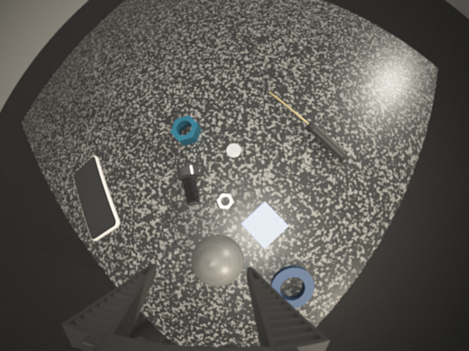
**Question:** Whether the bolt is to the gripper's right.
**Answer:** no

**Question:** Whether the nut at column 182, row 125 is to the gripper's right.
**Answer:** no

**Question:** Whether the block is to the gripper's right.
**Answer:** yes

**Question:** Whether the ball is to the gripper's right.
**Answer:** yes

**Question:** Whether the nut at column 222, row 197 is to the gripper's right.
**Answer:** yes

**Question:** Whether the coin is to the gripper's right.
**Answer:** yes

